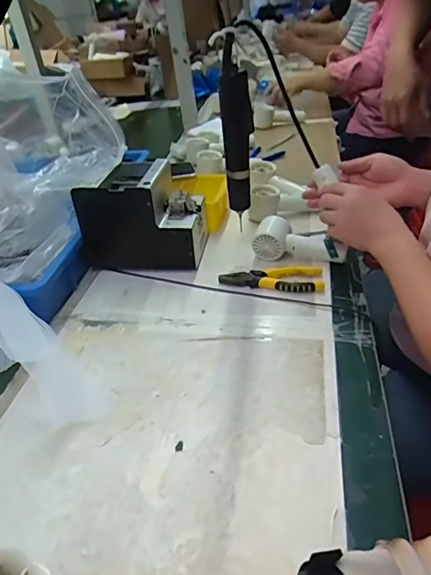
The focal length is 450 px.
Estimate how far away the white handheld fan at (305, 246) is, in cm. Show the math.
Opposite edges: (252, 244), (347, 247)
True span parallel to the image plane: about 15.4 cm
Span in pixels = sqrt((347 - 252)^2 + (247 - 244)^2) = 95 px
Distance from the camera = focal length * true span / span in pixels = 450 * 15.4 / 95 = 72.9 cm
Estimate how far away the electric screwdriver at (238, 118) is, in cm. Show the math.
Opposite edges: (228, 31), (245, 211)
True span parallel to the image plane: about 25.0 cm
Span in pixels = sqrt((245 - 228)^2 + (211 - 31)^2) = 181 px
Distance from the camera = focal length * true span / span in pixels = 450 * 25.0 / 181 = 62.2 cm
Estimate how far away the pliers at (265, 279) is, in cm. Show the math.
Opposite edges: (218, 279), (322, 279)
True span parallel to the image plane: about 15.8 cm
Span in pixels = 322 - 218 = 104 px
Distance from the camera = focal length * true span / span in pixels = 450 * 15.8 / 104 = 68.4 cm
